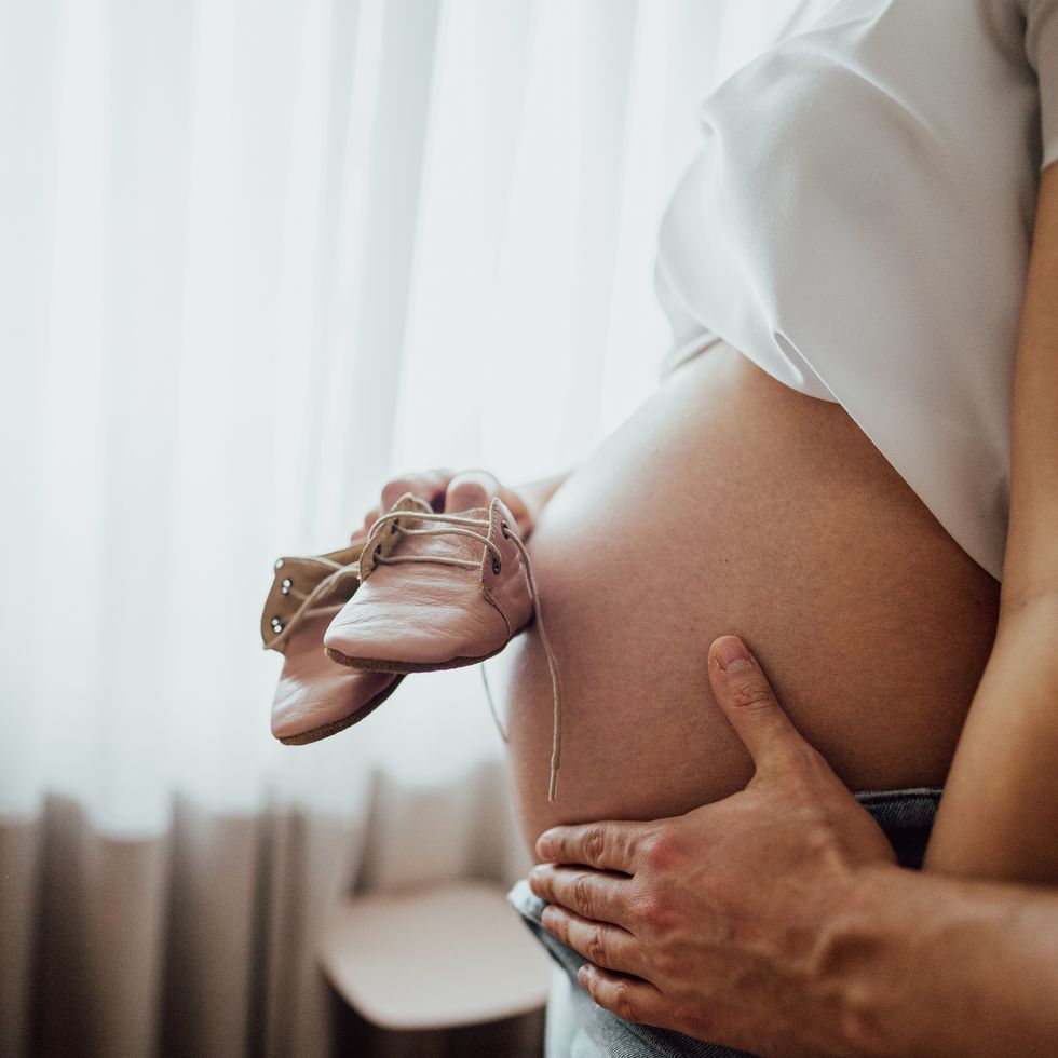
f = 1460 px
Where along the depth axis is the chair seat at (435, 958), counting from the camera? 242 cm
